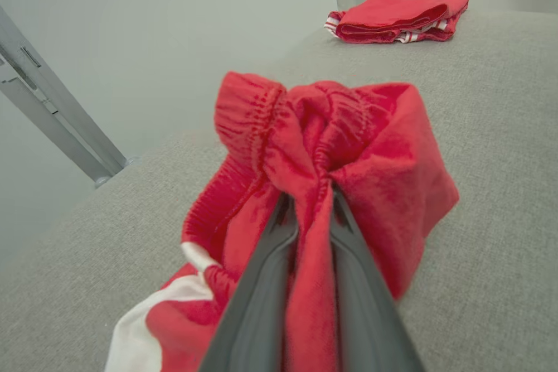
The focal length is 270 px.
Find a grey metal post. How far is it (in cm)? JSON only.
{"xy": [34, 81], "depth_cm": 45.7}
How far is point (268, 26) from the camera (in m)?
0.828
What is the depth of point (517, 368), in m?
0.126
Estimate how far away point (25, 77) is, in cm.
44.7
